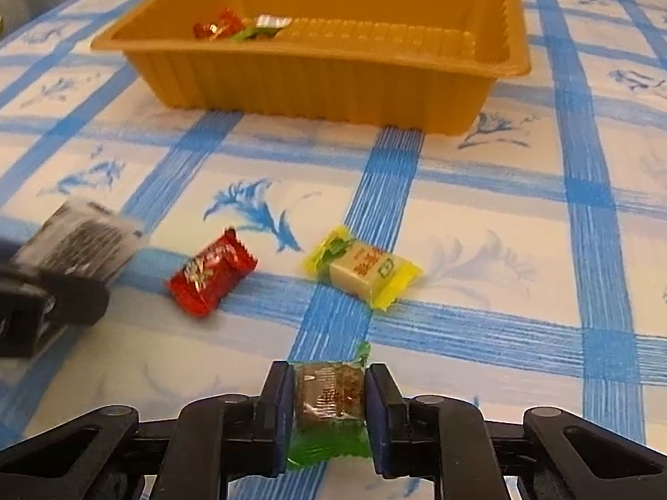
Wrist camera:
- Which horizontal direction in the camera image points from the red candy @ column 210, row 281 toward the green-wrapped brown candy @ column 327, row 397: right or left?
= right
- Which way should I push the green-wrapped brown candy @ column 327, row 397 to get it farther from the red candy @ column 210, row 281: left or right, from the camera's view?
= right
